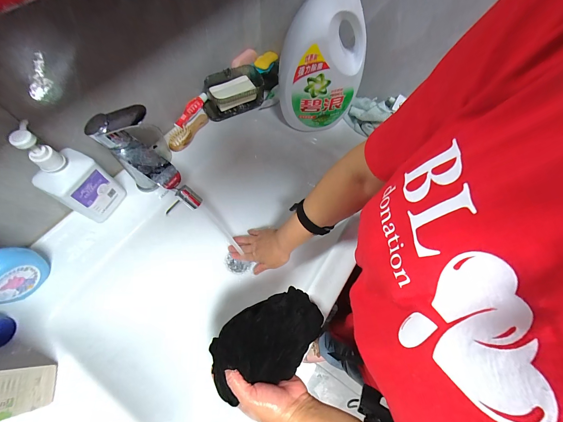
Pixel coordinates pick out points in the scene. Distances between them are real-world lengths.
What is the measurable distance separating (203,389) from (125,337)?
0.175m

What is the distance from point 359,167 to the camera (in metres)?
0.348

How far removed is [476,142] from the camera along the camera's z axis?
0.558 feet

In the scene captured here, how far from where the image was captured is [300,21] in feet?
1.406

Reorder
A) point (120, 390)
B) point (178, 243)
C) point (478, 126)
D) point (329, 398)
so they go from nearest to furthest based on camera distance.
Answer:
point (478, 126)
point (120, 390)
point (178, 243)
point (329, 398)

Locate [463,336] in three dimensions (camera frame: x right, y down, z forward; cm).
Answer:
(11.0, 7.6, 15.1)

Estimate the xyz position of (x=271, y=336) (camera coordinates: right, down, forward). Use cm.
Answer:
(-1.3, 17.6, 35.2)

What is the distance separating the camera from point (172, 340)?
49.2 centimetres

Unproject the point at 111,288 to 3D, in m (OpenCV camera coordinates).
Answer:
(-0.335, 0.151, 0.493)

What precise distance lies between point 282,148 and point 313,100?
0.143 meters

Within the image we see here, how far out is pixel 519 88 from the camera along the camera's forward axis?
15.3 cm

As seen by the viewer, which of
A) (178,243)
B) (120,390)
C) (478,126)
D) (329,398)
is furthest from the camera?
(329,398)

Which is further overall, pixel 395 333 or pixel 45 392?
pixel 45 392

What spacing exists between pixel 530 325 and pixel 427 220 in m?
0.079

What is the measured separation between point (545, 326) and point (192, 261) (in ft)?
1.873

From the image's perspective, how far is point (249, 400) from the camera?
1.040 feet

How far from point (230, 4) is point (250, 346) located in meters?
0.640

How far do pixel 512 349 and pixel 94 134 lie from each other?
1.677 ft

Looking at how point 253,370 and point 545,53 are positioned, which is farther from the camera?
point 253,370

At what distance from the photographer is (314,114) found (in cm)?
56.6

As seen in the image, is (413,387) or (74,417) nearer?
(413,387)

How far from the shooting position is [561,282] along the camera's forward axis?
0.124m

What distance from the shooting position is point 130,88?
49.2 centimetres
